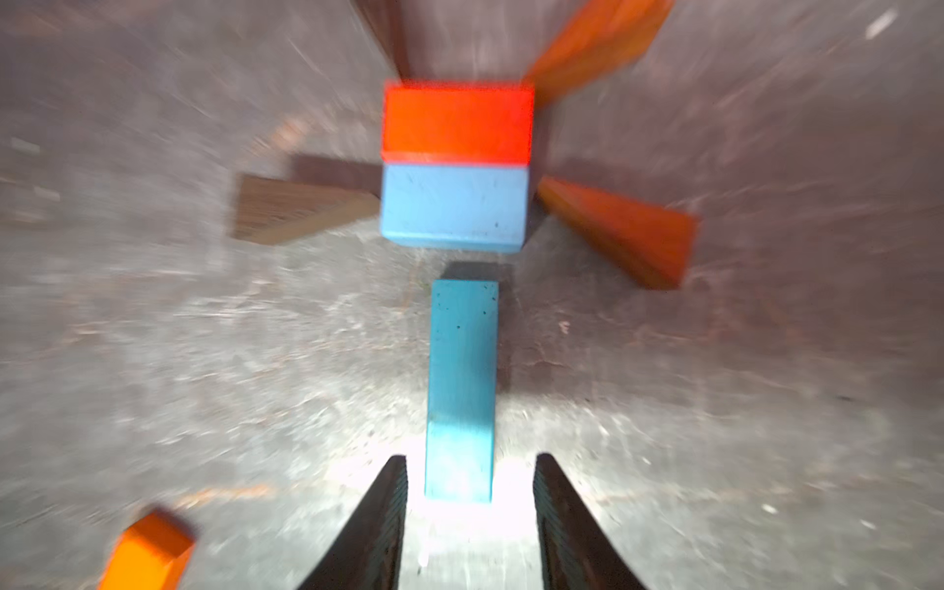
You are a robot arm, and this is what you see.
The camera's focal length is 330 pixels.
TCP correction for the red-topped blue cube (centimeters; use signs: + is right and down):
-0.5, -7.0
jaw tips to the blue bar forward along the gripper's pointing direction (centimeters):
4.8
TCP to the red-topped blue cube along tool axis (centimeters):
7.4
